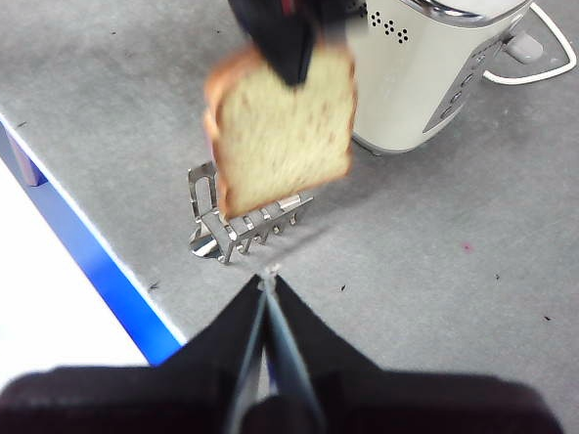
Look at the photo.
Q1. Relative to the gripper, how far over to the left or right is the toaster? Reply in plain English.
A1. The lateral offset of the toaster from the gripper fingertips is 12.2cm to the right.

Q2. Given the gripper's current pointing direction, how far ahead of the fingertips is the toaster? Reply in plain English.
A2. The forward distance from the fingertips along the tool axis to the toaster is 23.2cm.

